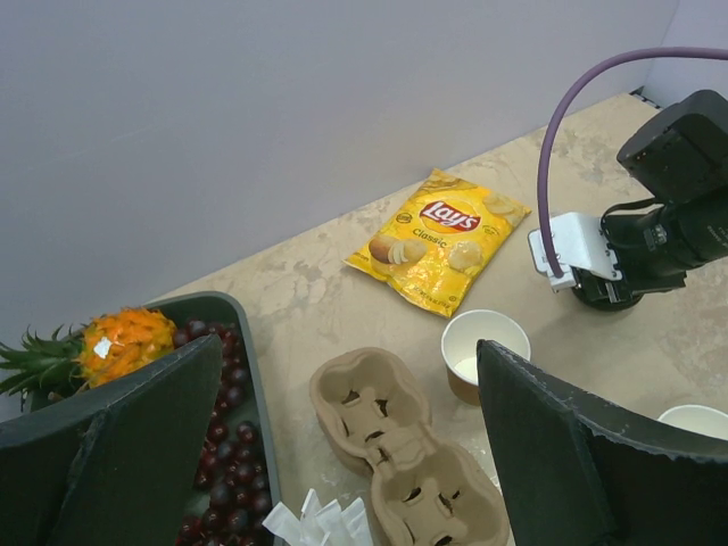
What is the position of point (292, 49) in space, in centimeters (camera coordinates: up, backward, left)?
(25.8, -50.1, 8.9)

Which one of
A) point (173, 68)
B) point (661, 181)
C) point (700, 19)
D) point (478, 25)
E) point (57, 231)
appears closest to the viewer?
point (661, 181)

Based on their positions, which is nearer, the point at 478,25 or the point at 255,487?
the point at 255,487

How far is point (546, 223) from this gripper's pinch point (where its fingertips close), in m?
0.28

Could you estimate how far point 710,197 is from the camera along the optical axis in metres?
0.32

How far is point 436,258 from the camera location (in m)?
0.61

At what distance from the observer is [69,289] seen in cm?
56.8

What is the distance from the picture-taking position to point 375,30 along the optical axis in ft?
1.75

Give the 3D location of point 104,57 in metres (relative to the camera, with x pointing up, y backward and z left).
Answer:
(0.210, -0.420, 0.256)

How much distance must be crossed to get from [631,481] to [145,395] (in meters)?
0.09

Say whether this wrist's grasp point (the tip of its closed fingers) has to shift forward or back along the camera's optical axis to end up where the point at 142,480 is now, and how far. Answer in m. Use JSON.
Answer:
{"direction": "back", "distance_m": 0.052}

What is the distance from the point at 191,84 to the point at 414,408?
412 millimetres

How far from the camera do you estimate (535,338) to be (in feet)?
1.80

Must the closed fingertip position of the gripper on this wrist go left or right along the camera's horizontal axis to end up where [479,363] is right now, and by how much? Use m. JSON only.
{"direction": "right", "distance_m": 0.044}

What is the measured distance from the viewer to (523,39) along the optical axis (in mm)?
649

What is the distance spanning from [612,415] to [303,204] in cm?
61.1

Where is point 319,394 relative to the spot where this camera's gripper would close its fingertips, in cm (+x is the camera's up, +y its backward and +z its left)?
(-8.5, -26.3, 4.0)

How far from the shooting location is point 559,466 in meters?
0.09

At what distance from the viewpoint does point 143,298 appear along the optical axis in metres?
0.64

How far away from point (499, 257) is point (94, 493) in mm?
603

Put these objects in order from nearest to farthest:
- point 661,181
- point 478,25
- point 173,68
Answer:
point 661,181
point 173,68
point 478,25

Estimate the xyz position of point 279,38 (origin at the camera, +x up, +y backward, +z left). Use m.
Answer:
(0.263, -0.485, 0.102)

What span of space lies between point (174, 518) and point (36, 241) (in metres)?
0.53

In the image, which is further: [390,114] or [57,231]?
[390,114]

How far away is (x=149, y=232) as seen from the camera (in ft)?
1.87

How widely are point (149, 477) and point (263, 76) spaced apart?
19.56 inches

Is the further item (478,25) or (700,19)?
(700,19)
